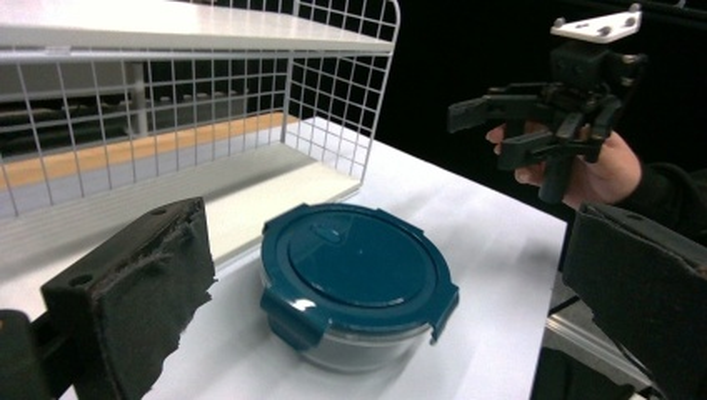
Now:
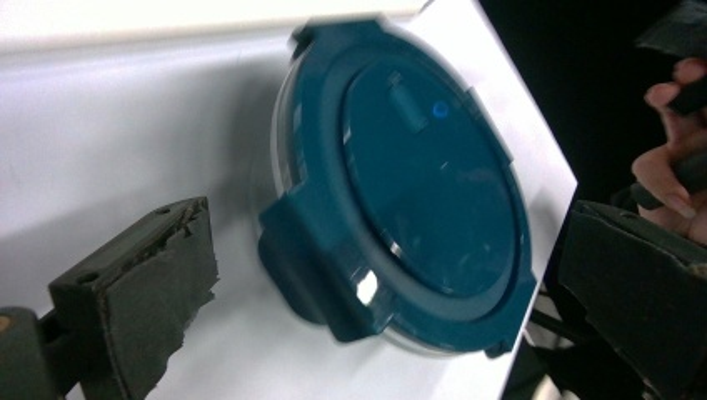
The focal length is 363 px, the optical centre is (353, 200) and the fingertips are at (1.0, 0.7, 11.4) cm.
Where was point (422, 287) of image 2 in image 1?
[357, 307]
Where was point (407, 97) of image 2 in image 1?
[326, 229]
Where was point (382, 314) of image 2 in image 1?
[323, 320]
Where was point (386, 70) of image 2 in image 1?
[310, 224]
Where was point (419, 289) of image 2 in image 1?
[355, 308]
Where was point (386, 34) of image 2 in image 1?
[310, 208]
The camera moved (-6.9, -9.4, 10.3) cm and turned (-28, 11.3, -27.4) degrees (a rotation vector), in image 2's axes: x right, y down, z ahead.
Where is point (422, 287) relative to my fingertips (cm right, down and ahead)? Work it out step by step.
Same point in image 1: (357, 307)
Lens distortion: small
Without the rotation = (357, 307) rotated by (28, -11.3, 27.4) degrees = (279, 104)
Parallax in y = 104 − 287 = -183 px
Pixels from centre = 104 − 200 = -96 px
Depth = (focal length × move down − pixels from centre × move ahead) / parallax = (363 × (-9.4) − (-96) × 10.3) / (-183) = (-3412.2 − (-988.8)) / (-183) = -2423.4 / (-183) = 13.2 cm
Right of the camera = (x − centre x) × depth / focal length = (422 − 353) × 13.2 / 363 = 2.5 cm
Down from the camera = (y − centre y) × depth / focal length = (287 − 200) × 13.2 / 363 = 3.2 cm
From the fingertips = (right, down, depth) − fingertips = (2.5, 3.2, 13.2) − (1.0, 0.7, 11.4) = (1.5, 2.5, 1.8) cm
If I closed now, would that point be between the fingertips? no
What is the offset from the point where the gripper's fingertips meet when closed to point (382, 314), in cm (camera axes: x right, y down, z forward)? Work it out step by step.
Same point in image 1: (323, 320)
Lens distortion: small
Without the rotation = (323, 320) rotated by (28, -11.3, 27.4) degrees = (241, 100)
Parallax in y = 100 − 314 = -214 px
Pixels from centre = 100 − 200 = -100 px
Depth = (focal length × move down − pixels from centre × move ahead) / parallax = (363 × (-9.4) − (-100) × 10.3) / (-214) = (-3412.2 − (-1030)) / (-214) = -2382.2 / (-214) = 11.1 cm
Right of the camera = (x − centre x) × depth / focal length = (382 − 353) × 11.1 / 363 = 0.9 cm
Down from the camera = (y − centre y) × depth / focal length = (314 − 200) × 11.1 / 363 = 3.5 cm
From the fingertips = (right, down, depth) − fingertips = (0.9, 3.5, 11.1) − (1.0, 0.7, 11.4) = (-0.1, 2.8, -0.3) cm
If I closed now, would that point be between the fingertips? no
